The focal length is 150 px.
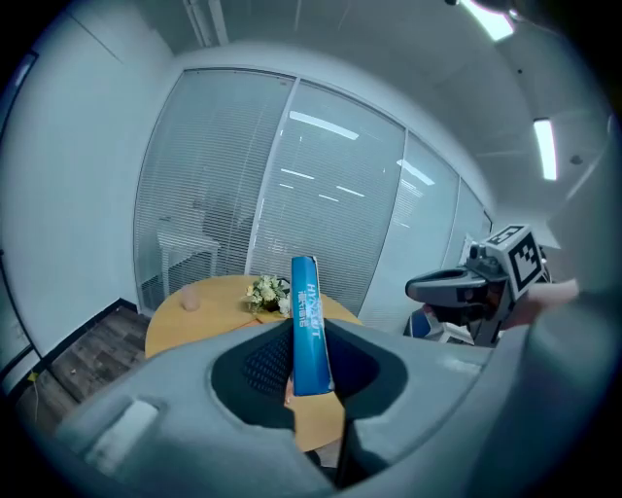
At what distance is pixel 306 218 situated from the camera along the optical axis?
1.086m

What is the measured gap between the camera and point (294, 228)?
1086 mm

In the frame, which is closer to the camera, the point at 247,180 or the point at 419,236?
the point at 247,180

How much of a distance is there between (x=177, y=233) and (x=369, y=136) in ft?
5.795

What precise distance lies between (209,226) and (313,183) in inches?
33.01

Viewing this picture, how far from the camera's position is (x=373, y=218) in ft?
3.899

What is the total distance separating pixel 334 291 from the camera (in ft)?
4.167

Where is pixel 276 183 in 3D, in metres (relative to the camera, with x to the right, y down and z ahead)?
(-0.240, -0.464, 0.988)

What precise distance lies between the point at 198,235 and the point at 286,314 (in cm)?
87.9

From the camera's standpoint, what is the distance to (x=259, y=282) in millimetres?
617

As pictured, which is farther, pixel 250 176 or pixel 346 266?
pixel 346 266

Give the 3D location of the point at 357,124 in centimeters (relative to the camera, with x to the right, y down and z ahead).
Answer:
(39.8, -103.6, 98.8)

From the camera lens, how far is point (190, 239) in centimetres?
94.3

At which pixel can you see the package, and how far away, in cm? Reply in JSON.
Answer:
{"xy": [306, 325], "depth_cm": 9.2}

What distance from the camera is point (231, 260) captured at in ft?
3.417

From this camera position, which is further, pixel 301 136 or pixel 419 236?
pixel 419 236

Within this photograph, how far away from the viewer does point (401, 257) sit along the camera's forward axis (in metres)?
1.340

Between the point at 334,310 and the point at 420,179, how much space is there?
150.1 cm
